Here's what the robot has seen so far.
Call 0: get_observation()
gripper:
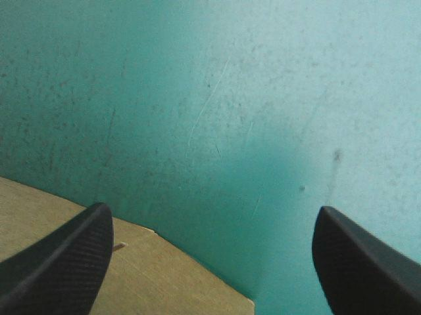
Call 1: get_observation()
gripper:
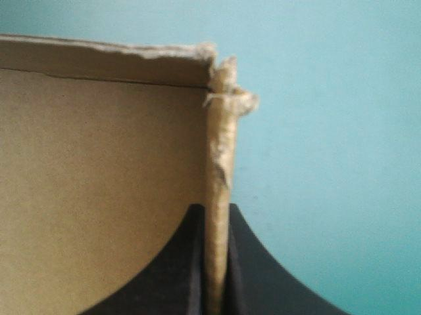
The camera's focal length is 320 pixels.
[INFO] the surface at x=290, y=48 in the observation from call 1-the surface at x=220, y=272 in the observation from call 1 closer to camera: The surface at x=220, y=272 in the observation from call 1
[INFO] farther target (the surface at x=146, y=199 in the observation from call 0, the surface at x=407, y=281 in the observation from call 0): The surface at x=146, y=199 in the observation from call 0
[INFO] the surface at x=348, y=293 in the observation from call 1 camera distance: 29.0 centimeters
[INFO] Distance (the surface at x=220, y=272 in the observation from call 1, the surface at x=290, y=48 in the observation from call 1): 25.3 centimeters
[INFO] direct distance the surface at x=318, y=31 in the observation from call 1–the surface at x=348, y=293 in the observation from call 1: 23.8 centimeters
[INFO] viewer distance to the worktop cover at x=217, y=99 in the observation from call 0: 27.3 centimeters
